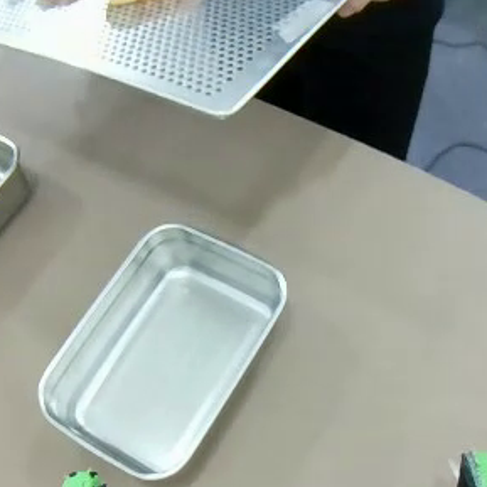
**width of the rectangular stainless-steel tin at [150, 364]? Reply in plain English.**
Approximately 128 mm.

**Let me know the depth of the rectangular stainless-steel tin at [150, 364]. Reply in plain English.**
The rectangular stainless-steel tin at [150, 364] sits about 492 mm away.

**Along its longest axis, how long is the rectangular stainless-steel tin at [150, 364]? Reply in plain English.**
I'd put the rectangular stainless-steel tin at [150, 364] at 193 mm.

